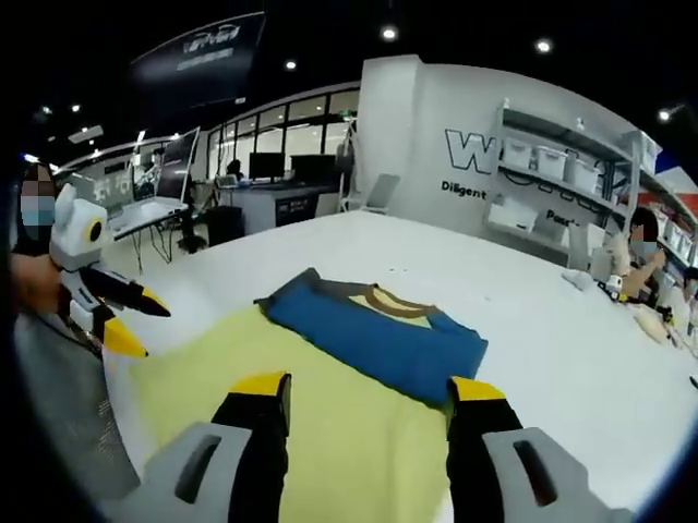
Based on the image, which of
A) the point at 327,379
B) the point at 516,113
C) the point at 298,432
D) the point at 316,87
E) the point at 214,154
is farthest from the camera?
the point at 214,154

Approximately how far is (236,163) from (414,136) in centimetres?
253.1

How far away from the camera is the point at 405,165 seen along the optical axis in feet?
7.49

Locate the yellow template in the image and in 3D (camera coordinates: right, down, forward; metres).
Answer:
(316, 425), at (-0.043, 0.149, 0.187)

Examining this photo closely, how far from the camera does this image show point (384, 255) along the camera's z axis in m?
0.62

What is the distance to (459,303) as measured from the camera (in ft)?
1.39

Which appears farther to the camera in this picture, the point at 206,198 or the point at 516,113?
the point at 206,198

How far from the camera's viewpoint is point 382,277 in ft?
1.64

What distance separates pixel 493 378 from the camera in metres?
0.25

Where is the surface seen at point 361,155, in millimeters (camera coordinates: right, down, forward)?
(6, -1361, 2430)

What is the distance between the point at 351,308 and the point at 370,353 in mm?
102

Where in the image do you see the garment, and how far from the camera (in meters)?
(377,333), 0.318 meters

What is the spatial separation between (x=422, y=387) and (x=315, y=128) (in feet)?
13.82

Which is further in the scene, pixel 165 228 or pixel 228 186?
pixel 165 228

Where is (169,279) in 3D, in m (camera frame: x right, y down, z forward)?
(-0.441, 0.015, 0.397)

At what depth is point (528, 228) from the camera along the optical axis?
171.8cm

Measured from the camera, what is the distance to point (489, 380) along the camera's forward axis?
24.7 centimetres

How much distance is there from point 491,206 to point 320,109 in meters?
3.27

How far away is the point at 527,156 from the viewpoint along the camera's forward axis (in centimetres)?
140.6
